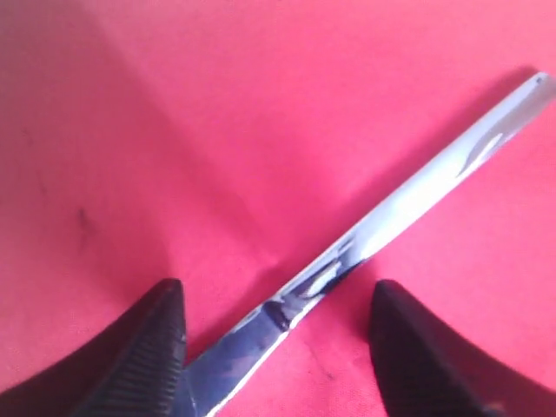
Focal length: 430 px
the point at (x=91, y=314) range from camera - 12.1 centimetres
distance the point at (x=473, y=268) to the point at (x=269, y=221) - 5.9 centimetres
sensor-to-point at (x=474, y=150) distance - 12.5 centimetres
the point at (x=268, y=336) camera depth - 11.9 centimetres
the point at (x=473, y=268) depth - 12.1 centimetres
